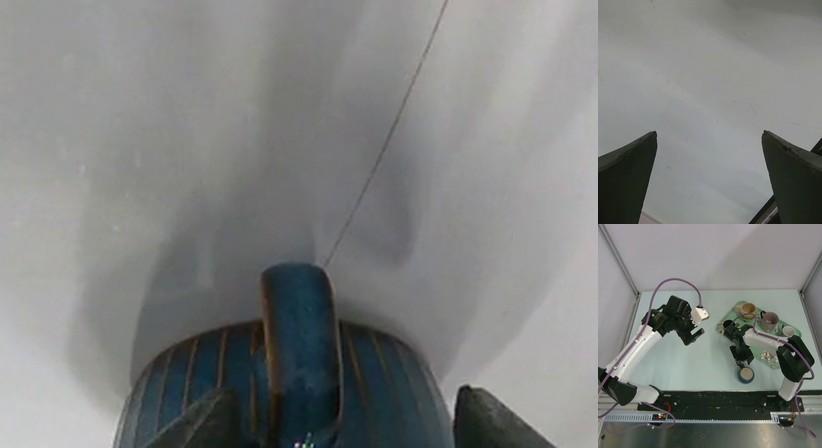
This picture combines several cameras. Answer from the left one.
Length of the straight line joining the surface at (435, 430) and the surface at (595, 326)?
Somewhere around 53 millimeters.
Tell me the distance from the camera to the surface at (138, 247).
164 millimeters, roughly.
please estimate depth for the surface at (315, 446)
That's 150 millimeters.
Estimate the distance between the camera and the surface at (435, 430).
Somewhere near 169 millimeters.
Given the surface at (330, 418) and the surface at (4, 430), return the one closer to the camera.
The surface at (330, 418) is nearer the lens.
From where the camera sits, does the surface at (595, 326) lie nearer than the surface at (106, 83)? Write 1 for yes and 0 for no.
0
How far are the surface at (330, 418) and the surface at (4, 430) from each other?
~104 millimeters
